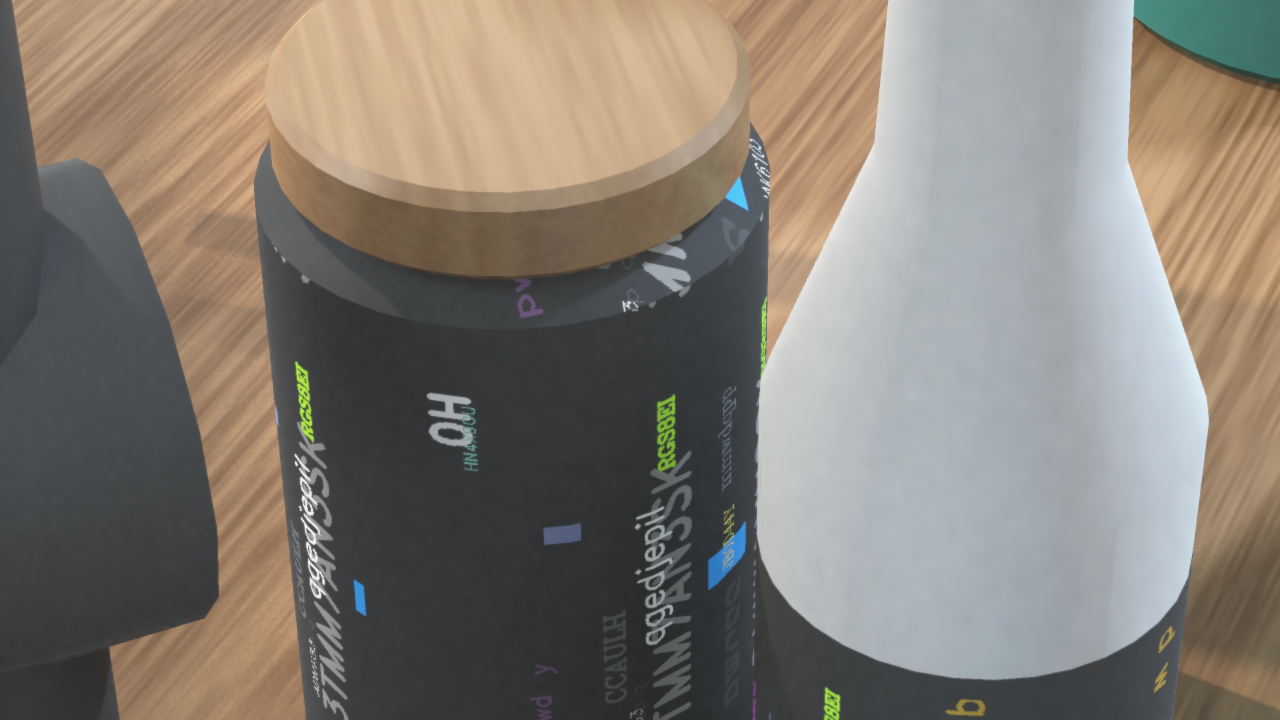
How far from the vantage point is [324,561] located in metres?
0.51

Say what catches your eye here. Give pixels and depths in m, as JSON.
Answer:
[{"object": "jar", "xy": [517, 356], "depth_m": 0.462}]

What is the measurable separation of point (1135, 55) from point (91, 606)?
40.8cm

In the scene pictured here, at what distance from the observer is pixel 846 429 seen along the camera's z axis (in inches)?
16.31

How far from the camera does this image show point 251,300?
68.6cm

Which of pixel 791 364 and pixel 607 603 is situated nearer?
pixel 791 364

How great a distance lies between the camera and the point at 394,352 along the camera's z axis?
0.47 metres

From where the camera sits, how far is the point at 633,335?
18.31 inches

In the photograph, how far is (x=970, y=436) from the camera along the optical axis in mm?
406

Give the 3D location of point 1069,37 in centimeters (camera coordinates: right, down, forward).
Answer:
(5.1, -3.8, 38.4)

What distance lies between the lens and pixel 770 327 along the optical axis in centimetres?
67.7

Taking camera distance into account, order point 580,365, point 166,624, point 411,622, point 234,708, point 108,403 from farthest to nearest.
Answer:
1. point 234,708
2. point 411,622
3. point 580,365
4. point 166,624
5. point 108,403

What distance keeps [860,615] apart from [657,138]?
0.08 meters

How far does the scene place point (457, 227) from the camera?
0.45 metres

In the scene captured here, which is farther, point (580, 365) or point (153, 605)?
point (580, 365)

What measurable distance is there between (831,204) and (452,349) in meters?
0.26

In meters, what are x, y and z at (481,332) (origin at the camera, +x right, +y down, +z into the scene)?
(-0.022, -0.004, 0.459)

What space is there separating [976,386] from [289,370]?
126 millimetres
